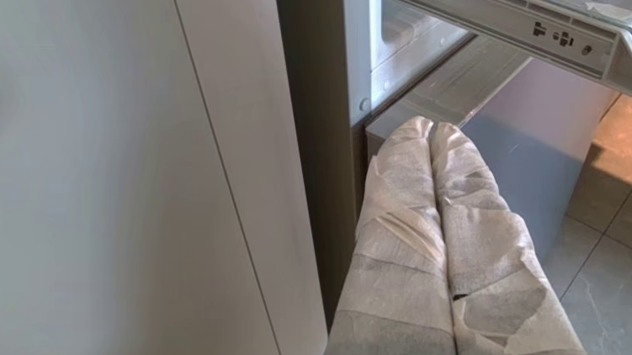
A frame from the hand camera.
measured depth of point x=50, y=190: 0.267 m
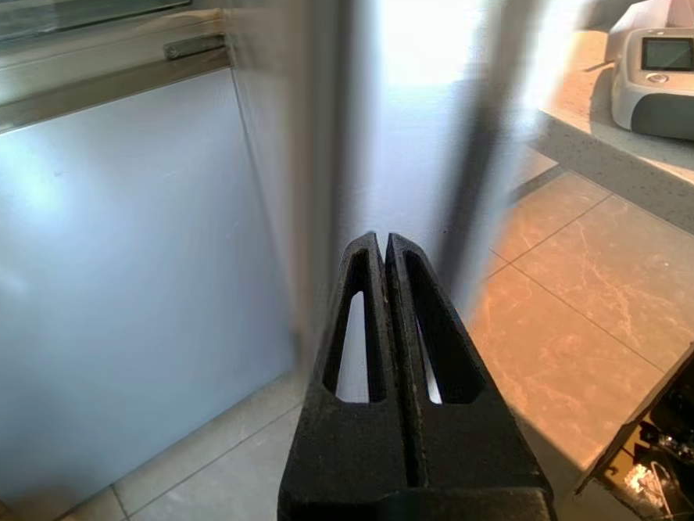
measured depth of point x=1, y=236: 0.578 m
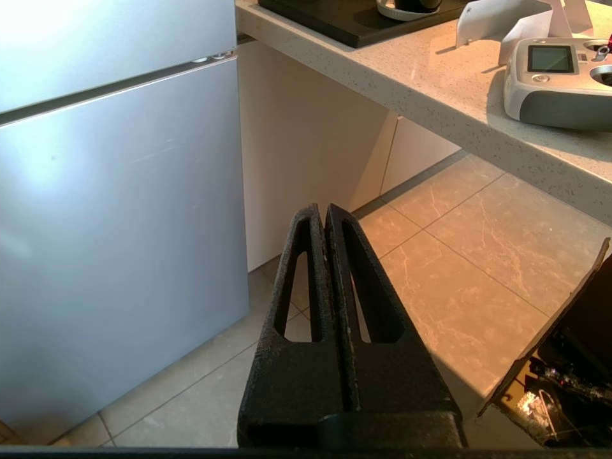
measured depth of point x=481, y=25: 0.596 m
